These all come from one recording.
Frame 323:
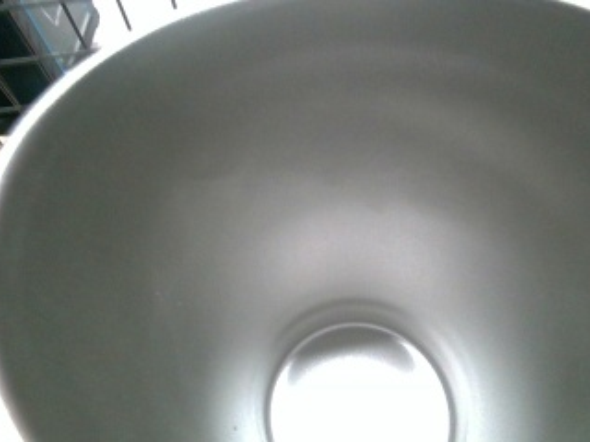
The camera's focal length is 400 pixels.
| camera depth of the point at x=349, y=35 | 7 cm |
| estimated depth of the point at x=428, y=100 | 8 cm |
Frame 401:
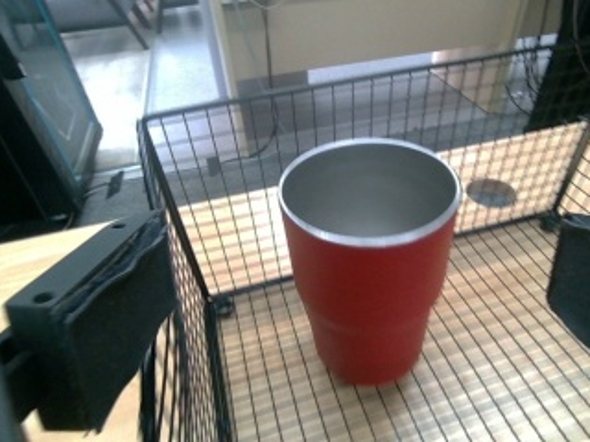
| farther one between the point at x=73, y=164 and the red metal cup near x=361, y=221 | The point at x=73, y=164 |
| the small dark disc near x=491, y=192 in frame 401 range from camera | 40 cm |
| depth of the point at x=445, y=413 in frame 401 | 24 cm |
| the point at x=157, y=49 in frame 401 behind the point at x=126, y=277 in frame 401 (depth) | 272 cm |
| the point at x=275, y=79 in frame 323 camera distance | 8 cm |
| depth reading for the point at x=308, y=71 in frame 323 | 8 cm |
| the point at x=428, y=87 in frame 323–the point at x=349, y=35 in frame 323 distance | 2 cm |
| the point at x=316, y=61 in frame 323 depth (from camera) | 8 cm |
